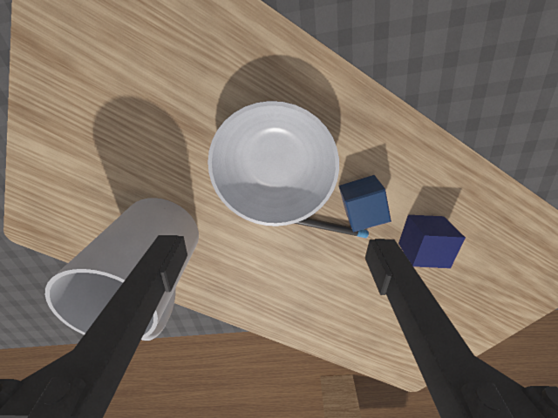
As the crow flies, the pen seen at [332, 227] to the bowl seen at [273, 163] is 3.6 inches.
From where the picture was taken, the cube seen at [431, 241] is about 9.3 inches away.
Measured from the camera, the mug seen at [117, 262] is 7.3 inches away.
The block seen at [365, 203] lies at roughly 8.8 inches from the camera.
